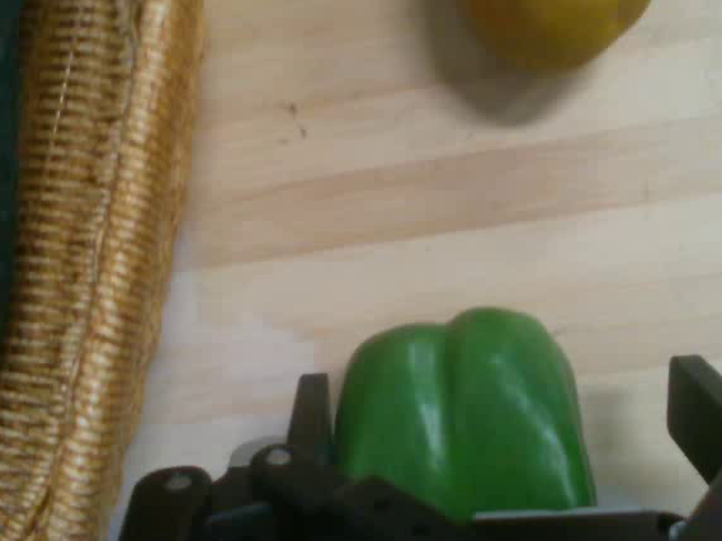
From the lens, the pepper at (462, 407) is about 188 millimetres away.
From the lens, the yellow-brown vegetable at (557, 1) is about 194 millimetres away.
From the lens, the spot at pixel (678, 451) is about 225 millimetres away.
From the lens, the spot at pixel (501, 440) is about 184 millimetres away.
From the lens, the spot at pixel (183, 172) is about 237 millimetres away.
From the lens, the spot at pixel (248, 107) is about 256 millimetres away.
